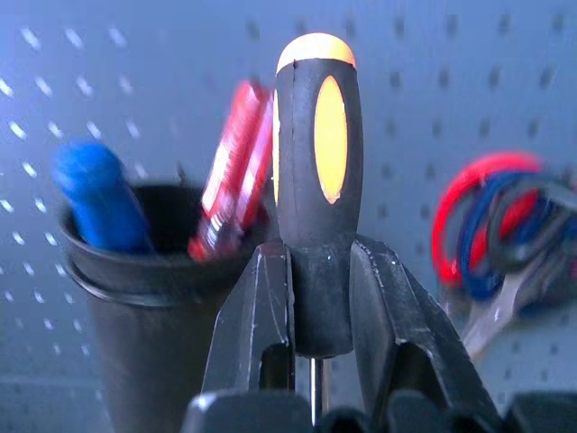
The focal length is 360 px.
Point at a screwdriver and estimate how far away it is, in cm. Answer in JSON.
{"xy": [317, 122], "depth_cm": 9.2}
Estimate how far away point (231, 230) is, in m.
0.154
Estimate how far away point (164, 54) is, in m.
0.184
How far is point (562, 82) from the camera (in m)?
0.170
